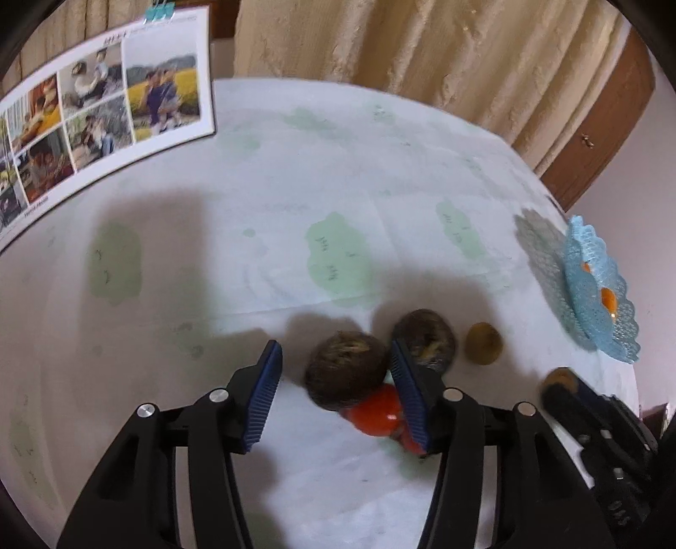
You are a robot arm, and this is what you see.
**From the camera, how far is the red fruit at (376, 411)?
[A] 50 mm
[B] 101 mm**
B

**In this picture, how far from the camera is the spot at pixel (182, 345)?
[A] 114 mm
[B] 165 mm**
A

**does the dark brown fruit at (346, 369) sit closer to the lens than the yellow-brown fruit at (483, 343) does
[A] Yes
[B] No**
A

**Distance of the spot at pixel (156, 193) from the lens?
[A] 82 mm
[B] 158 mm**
B

